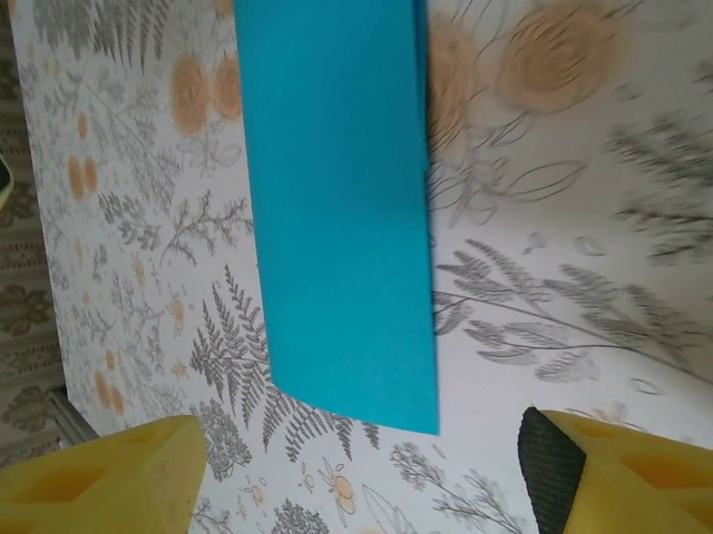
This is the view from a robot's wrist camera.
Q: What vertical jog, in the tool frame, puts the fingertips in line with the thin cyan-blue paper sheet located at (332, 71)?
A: 6.9 centimetres up
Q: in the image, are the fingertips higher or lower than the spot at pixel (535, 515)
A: higher
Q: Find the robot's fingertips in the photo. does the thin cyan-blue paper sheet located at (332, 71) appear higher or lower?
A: higher
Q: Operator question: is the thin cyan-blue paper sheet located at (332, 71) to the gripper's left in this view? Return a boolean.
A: true
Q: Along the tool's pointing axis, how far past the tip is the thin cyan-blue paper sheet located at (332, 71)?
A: 10.2 centimetres
